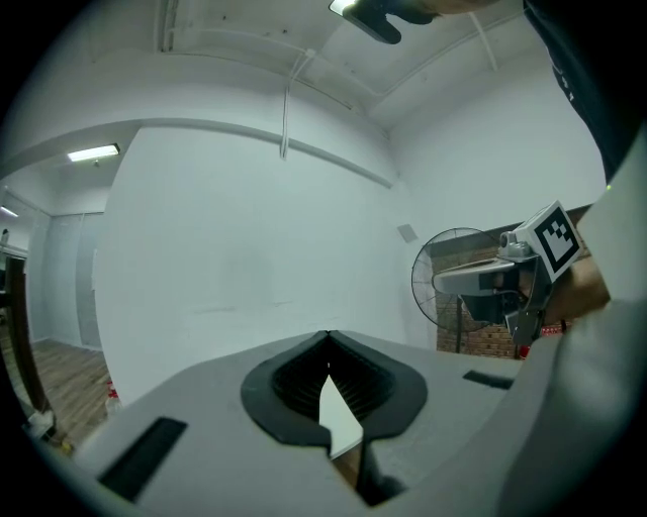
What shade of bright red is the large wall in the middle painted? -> It isn't red; it's white
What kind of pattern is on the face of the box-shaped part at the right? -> A black-and-white square marker
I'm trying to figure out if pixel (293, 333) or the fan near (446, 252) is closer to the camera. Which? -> pixel (293, 333)
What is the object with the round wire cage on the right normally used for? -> Blowing air to cool people
